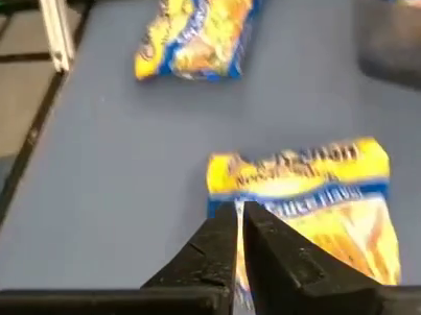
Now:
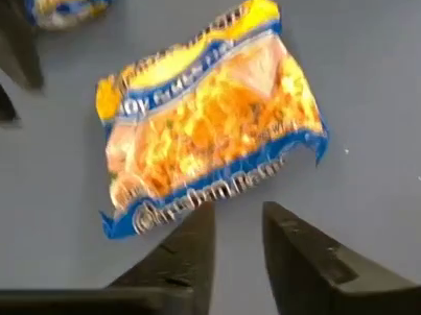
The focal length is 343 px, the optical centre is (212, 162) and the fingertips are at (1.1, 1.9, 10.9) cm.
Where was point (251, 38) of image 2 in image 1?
[362, 192]
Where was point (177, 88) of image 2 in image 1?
[289, 208]
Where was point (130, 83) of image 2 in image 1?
[247, 183]
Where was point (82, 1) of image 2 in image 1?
[216, 75]
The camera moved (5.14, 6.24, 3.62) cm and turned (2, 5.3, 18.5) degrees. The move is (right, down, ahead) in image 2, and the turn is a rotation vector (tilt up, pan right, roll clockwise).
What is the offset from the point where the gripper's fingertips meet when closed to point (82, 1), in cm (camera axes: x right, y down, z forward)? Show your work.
In image 1: (216, 75)
Lens distortion: small
Without the rotation = (216, 75) rotated by (-2, -5.3, -18.5) degrees = (159, 95)
Parallax in y = 95 − 1 = 94 px
Pixels from centre = 95 − 162 = -67 px
Depth = (focal length × move down − pixels from centre × move ahead) / parallax = (343 × 6.24 − (-67) × 3.62) / 94 = (2140.32 − (-242.54)) / 94 = 2382.86 / 94 = 25.3 cm
Right of the camera ≈ -9.7 cm
Down from the camera ≈ -12.0 cm
Offset = (right, down, depth) − fingertips = (-9.7, -12.0, 25.3) − (1.1, 1.9, 10.9) = (-10.8, -13.9, 14.4) cm
Is that point where the fingertips would close? no
